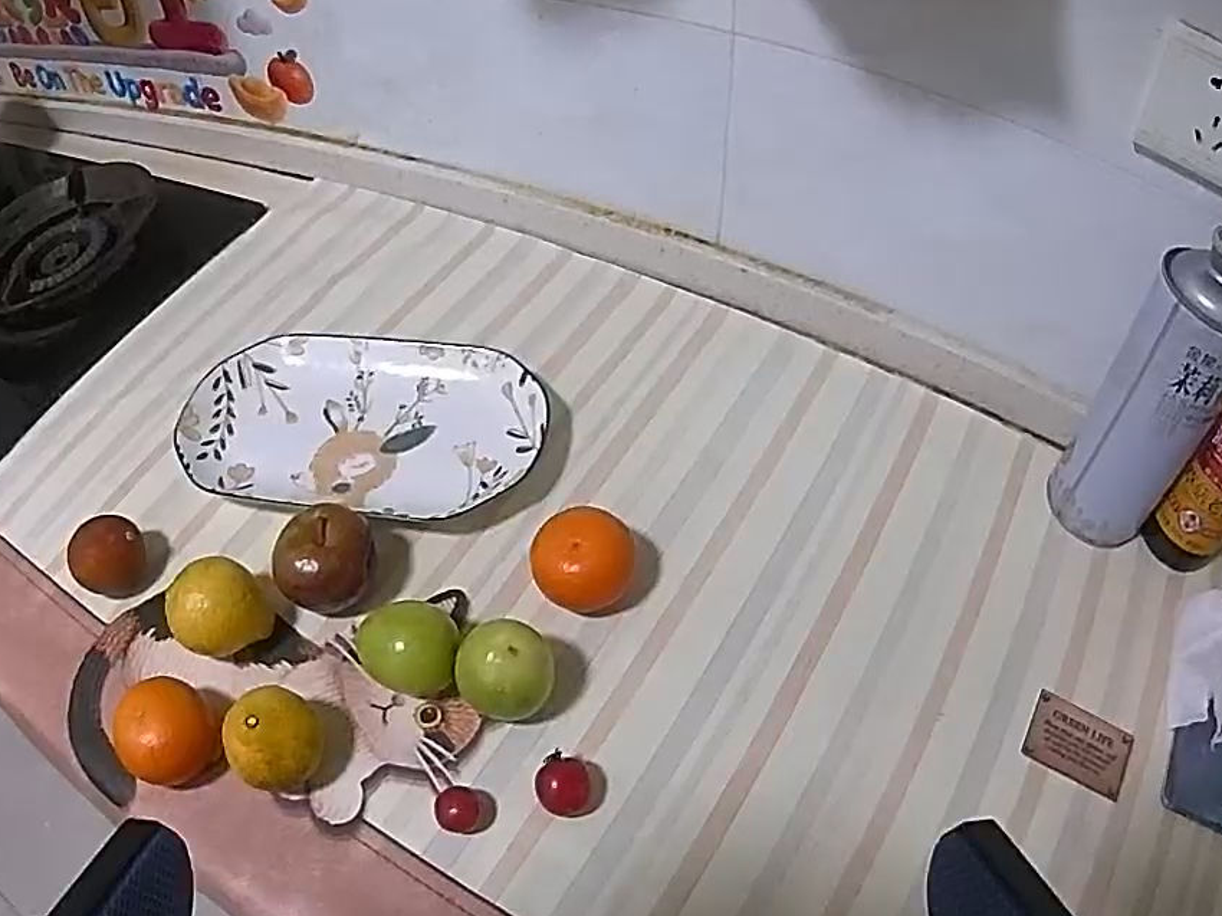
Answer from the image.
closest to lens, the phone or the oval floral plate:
phone
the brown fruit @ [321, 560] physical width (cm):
6.3
